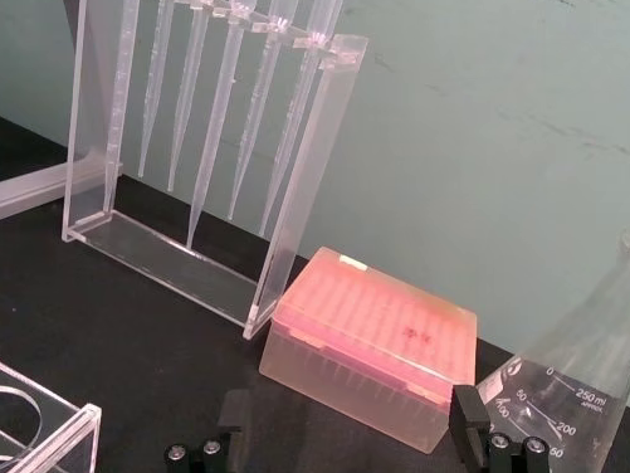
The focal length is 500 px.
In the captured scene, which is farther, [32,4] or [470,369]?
[32,4]

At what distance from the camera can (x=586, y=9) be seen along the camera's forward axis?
544 mm

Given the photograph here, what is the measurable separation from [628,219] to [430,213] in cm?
24.4

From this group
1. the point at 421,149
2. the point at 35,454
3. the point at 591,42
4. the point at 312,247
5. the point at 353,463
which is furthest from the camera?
the point at 312,247

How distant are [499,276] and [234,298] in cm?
48.5

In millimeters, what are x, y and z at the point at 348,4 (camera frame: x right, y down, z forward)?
(42, -287, 615)

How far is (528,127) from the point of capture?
0.612 m

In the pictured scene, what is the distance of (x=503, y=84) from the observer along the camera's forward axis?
60.1 cm

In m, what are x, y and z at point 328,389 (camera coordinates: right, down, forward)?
(0.008, 0.088, 0.284)

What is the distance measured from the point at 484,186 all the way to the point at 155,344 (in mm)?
505

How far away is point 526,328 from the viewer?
72.7cm

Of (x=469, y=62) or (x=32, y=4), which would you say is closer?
(x=469, y=62)

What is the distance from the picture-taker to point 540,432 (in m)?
0.252

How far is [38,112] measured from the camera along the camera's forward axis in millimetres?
834

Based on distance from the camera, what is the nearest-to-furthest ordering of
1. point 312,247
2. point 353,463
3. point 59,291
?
point 353,463, point 59,291, point 312,247

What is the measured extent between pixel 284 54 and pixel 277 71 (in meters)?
0.025

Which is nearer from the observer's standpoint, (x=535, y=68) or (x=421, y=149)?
(x=535, y=68)

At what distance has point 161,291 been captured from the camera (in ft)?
1.091

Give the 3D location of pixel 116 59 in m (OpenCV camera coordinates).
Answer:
(-0.120, -0.107, 0.300)

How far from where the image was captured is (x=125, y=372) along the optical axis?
265 mm

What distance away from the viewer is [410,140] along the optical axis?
2.176 ft

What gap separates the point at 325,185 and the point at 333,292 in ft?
1.436

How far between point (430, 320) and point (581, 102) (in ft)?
1.394
